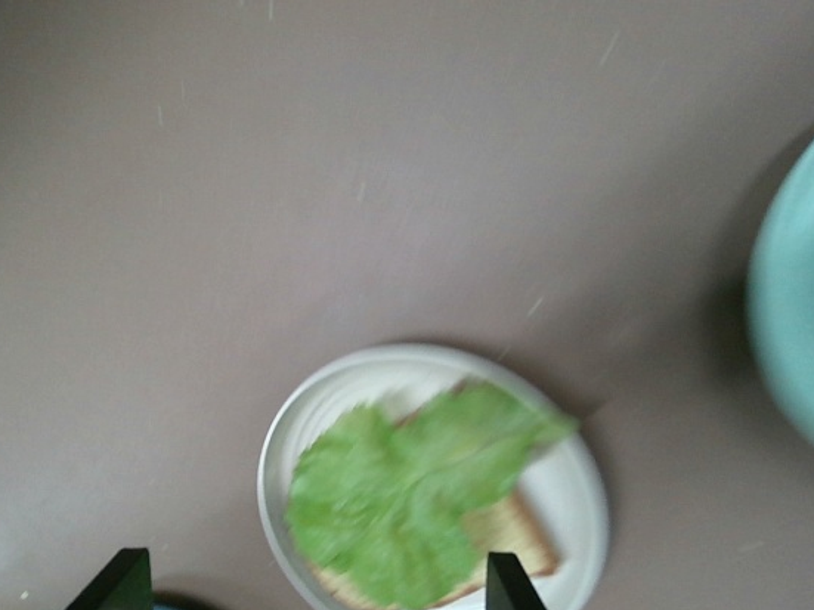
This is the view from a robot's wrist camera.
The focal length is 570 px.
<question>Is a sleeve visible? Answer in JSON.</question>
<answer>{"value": false}</answer>
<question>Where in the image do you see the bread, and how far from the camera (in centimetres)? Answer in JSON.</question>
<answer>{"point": [517, 536], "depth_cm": 30.8}</answer>
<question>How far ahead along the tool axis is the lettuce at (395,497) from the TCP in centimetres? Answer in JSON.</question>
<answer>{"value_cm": 15.8}</answer>
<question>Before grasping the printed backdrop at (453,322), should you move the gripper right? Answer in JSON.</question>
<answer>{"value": null}</answer>
